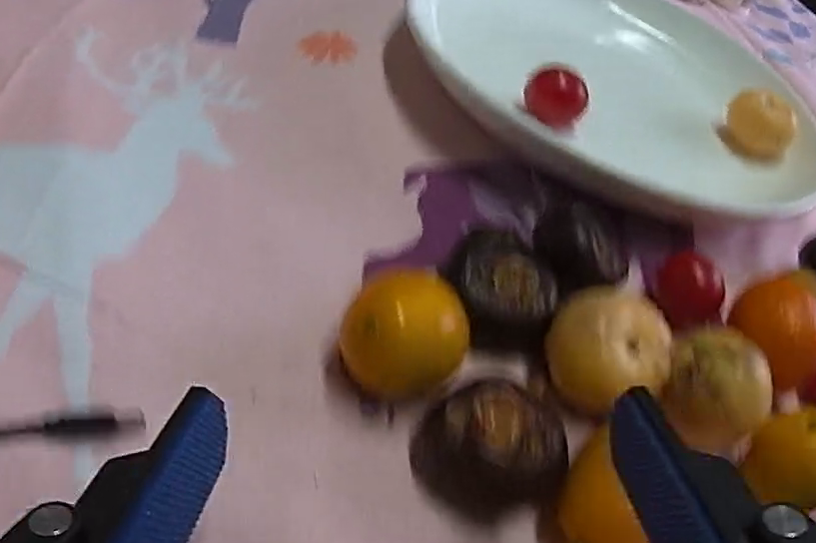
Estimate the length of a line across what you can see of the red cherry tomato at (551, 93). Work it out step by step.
True size ≈ 3.0 cm
Opposite edges: (527, 79), (584, 113)
Apparent size = √((584 - 527)² + (113 - 79)²) = 66 px
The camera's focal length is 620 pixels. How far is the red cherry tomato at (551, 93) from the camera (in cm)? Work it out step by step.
Distance = focal length · true size / apparent size = 620 · 3.0 / 66 = 28.2 cm
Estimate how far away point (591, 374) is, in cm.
17.5
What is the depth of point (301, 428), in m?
0.170
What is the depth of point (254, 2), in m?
0.341
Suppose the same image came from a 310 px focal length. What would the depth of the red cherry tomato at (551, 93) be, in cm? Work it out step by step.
Distance = focal length · true size / apparent size = 310 · 3.0 / 66 = 14.1 cm
